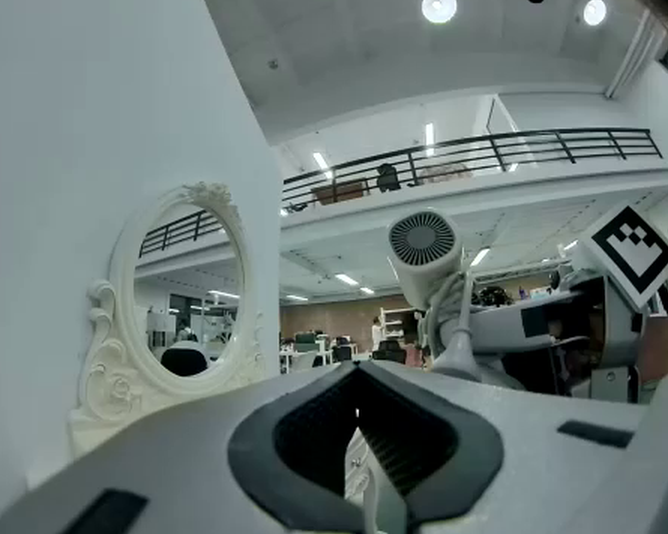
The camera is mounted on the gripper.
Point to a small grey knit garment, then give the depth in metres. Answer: I don't see a small grey knit garment.
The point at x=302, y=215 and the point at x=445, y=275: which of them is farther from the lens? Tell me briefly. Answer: The point at x=302, y=215, by depth.
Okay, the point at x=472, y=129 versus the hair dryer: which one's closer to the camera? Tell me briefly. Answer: Looks like the hair dryer.
